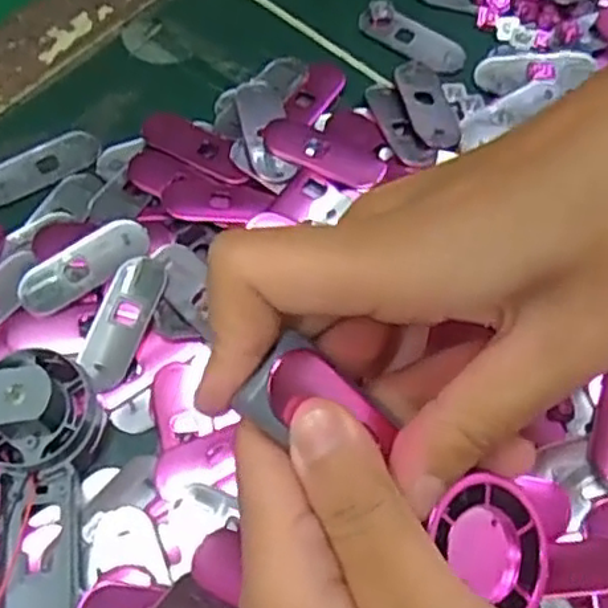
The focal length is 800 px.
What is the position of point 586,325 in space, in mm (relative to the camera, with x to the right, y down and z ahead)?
(61, 4, 178)

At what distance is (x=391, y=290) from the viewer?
16.8 centimetres

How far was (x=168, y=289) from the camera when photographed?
280 mm

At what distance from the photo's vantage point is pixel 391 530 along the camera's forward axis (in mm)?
169

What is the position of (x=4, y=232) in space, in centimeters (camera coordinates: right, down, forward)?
(-11.3, -2.7, 29.9)

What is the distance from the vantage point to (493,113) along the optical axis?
326 mm

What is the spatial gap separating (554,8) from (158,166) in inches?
7.40

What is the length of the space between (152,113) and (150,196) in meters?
0.042

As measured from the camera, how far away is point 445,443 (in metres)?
0.187

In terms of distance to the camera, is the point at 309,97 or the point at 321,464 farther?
the point at 309,97

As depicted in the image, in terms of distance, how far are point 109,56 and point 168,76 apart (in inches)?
1.12

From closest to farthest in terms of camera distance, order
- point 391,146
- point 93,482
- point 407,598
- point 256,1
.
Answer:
point 407,598
point 93,482
point 391,146
point 256,1

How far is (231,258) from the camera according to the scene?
17.2cm

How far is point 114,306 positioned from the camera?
281 millimetres

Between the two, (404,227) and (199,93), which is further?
(199,93)

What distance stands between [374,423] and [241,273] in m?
0.053

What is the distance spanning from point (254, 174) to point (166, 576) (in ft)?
0.487

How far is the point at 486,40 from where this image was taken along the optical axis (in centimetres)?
35.0

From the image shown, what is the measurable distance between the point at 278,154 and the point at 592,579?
0.595ft

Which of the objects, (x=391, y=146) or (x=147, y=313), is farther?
(x=391, y=146)

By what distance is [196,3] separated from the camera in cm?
35.7

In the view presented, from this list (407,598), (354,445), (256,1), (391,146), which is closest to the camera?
(407,598)

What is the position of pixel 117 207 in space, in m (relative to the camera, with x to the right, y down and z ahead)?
(-0.070, -0.036, 0.297)
